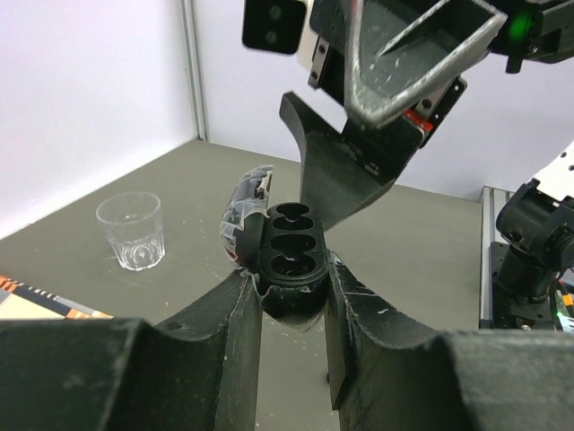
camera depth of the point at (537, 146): 26 in
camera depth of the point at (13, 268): 20 in
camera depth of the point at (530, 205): 16 in
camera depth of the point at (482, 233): 24 in
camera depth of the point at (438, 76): 5 in
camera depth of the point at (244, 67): 33 in
